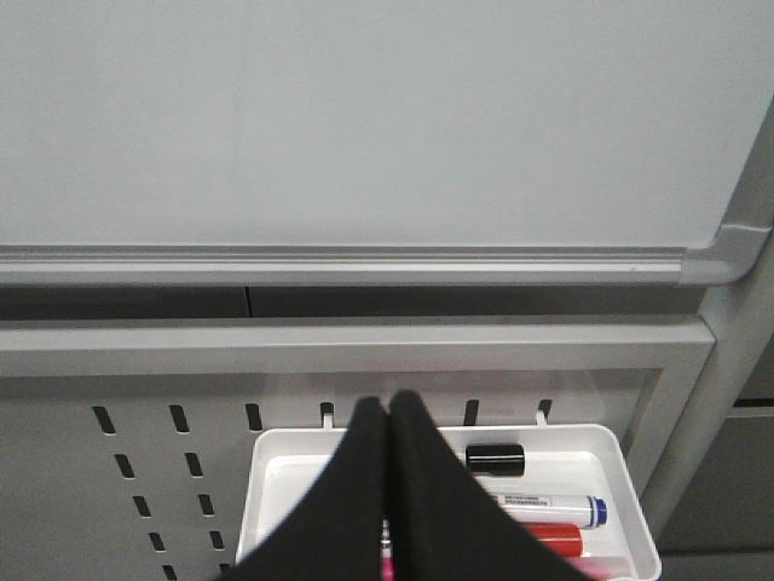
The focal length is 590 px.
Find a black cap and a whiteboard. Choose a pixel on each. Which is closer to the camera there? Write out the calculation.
Black cap: at (495, 458), depth ≈ 32.9 cm
Whiteboard: at (364, 121), depth ≈ 23.1 cm
Compare the depths: 23.1 < 32.9
Answer: whiteboard
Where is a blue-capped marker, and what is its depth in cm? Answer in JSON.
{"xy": [550, 501], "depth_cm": 30.5}
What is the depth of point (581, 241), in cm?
26.9
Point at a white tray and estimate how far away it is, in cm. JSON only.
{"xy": [605, 442], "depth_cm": 32.9}
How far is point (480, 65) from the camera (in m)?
0.221
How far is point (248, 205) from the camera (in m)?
0.249
